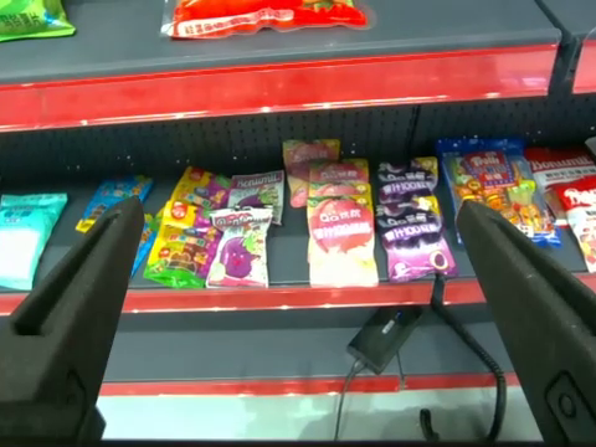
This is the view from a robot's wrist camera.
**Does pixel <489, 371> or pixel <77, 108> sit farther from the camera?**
pixel <489, 371>

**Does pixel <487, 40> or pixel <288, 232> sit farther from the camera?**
pixel <288, 232>

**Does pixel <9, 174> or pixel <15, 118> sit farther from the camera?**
pixel <9, 174>

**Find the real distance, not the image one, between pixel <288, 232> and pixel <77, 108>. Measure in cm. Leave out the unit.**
44

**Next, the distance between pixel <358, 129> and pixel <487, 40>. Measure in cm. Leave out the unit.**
46

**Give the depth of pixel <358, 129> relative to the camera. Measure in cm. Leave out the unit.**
80

